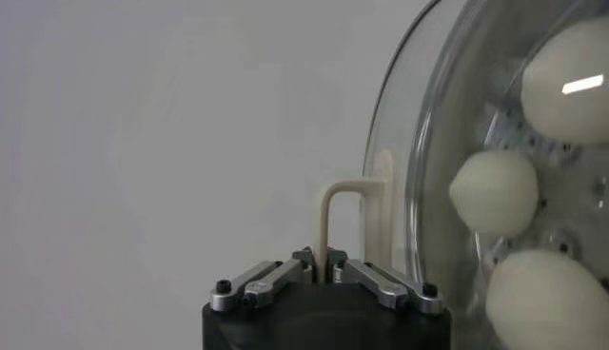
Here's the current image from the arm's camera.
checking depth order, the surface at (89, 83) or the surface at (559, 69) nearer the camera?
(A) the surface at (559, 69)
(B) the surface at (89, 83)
(A)
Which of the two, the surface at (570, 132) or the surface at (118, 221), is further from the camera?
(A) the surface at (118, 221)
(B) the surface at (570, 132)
(A)
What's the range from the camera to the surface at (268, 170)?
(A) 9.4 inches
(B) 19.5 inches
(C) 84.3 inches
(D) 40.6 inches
(B)
